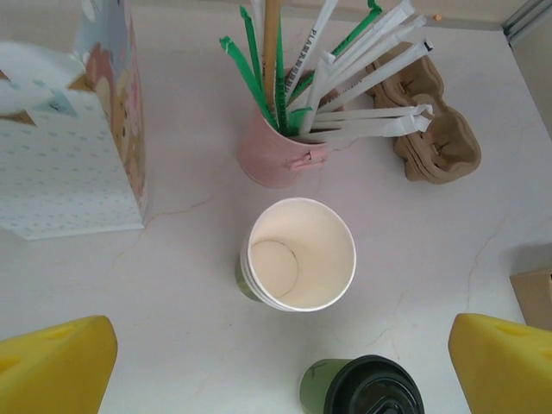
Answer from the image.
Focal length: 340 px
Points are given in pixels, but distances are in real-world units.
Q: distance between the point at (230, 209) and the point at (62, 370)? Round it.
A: The distance of the point at (230, 209) from the point at (62, 370) is about 0.33m.
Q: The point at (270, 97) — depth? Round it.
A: The range from the camera to the point at (270, 97) is 0.33m.
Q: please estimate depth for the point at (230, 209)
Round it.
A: The camera's distance to the point at (230, 209) comes out to 0.40m.
